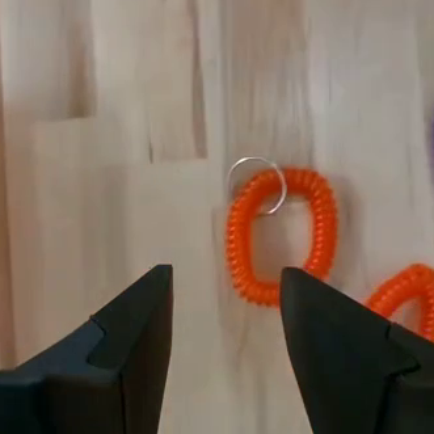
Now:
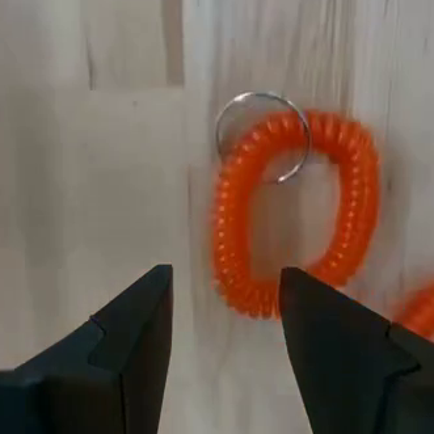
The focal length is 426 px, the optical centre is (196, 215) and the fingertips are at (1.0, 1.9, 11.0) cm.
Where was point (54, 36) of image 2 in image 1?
[129, 134]
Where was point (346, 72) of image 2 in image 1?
[310, 142]
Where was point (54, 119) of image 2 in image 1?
[128, 185]
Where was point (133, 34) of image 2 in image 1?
[175, 129]
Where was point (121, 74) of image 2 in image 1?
[168, 153]
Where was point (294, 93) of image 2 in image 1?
[276, 157]
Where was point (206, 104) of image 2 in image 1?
[221, 167]
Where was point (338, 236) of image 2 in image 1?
[313, 247]
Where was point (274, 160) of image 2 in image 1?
[265, 199]
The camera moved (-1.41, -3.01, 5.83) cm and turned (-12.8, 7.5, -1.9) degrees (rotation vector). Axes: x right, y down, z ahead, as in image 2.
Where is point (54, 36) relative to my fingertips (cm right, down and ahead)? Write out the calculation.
In image 1: (129, 134)
Lens distortion: small, but the point shifts too little to triangulate reliably
Estimated depth ≈ 11.2 cm
Right of the camera = (x - centre x) × depth / focal length = (54 - 196) × 11.2 / 426 = -3.7 cm
Down from the camera = (y - centre y) × depth / focal length = (36 - 215) × 11.2 / 426 = -4.7 cm
From the fingertips = (right, down, depth) - fingertips = (-3.7, -4.7, 11.2) - (1.0, 1.9, 11.0) = (-4.7, -6.6, 0.2) cm
Between the fingers? no
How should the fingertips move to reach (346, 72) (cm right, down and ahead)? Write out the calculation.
In image 1: (310, 142)
Lens distortion: small
With the camera's turn undone = (310, 142) rotated by (12.8, -7.5, 1.9) degrees = (261, 45)
Parallax in x = 261 - 346 = -85 px
Pixels from centre = 261 - 196 = 65 px
Depth = (focal length × move right - pixels from centre × move ahead) / parallax = (426 × (-1.41) - 65 × 5.83) / (-85) = (-600.66 - 378.95) / (-85) = -979.61 / (-85) = 11.5 cm
Right of the camera = (x - centre x) × depth / focal length = (346 - 196) × 11.5 / 426 = 4.0 cm
Down from the camera = (y - centre y) × depth / focal length = (72 - 215) × 11.5 / 426 = -3.9 cm
From the fingertips = (right, down, depth) - fingertips = (4.0, -3.9, 11.5) - (1.0, 1.9, 11.0) = (3.0, -5.8, 0.5) cm
Between the fingers? no
